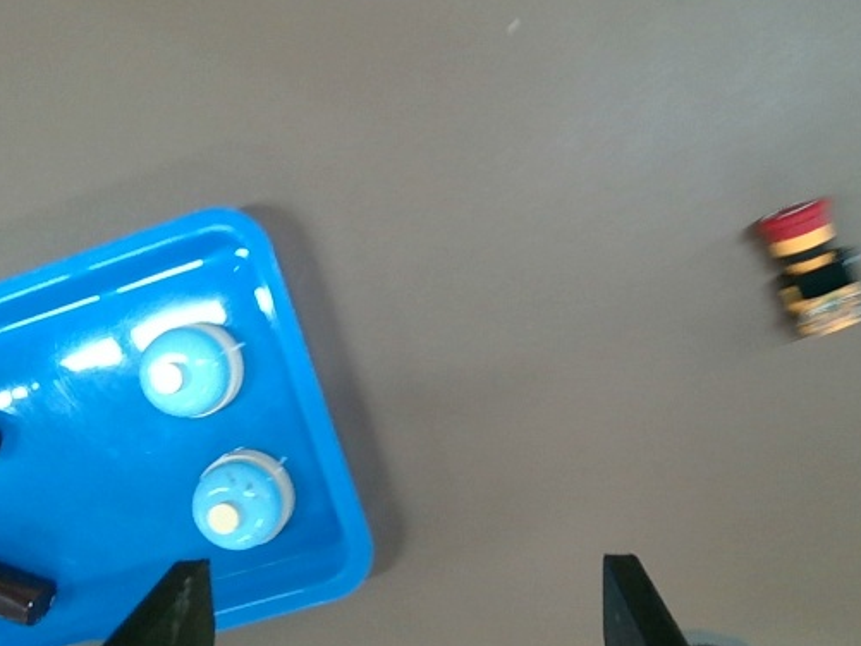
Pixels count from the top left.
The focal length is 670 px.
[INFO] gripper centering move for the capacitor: left: 30 centimeters, down: 15 centimeters
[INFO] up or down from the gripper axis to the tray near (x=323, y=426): down
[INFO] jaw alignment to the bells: left: 15 centimeters, up: 0 centimeters
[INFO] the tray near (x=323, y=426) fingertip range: 27 centimeters
